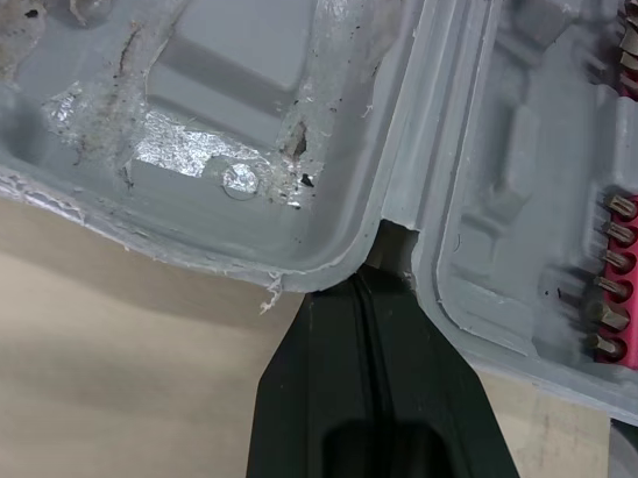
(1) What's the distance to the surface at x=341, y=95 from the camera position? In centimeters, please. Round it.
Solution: Depth: 11 cm.
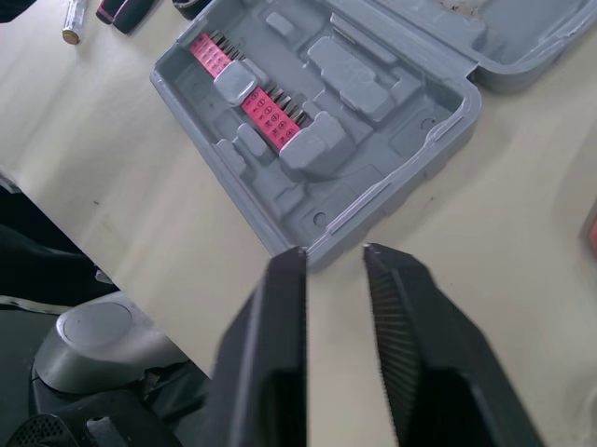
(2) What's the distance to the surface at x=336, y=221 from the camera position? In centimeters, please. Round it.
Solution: Depth: 17 cm.
